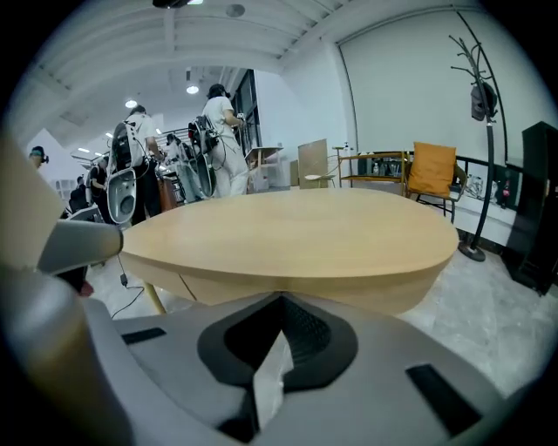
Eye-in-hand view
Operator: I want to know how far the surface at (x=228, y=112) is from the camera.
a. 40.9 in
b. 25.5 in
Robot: a. 40.9 in
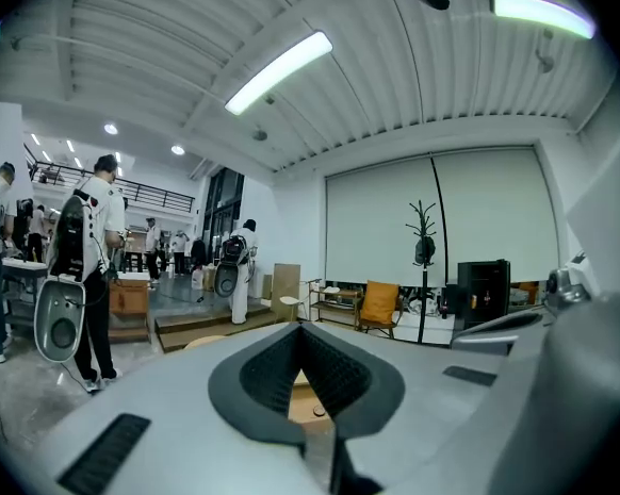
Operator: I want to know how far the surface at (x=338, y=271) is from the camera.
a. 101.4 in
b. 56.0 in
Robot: a. 101.4 in
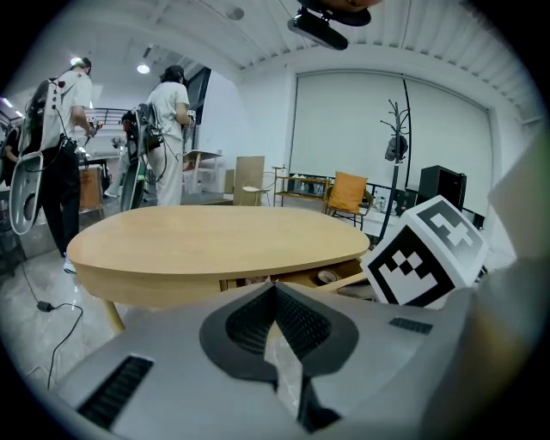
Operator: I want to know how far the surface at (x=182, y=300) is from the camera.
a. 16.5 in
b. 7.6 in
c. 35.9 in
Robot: b. 7.6 in
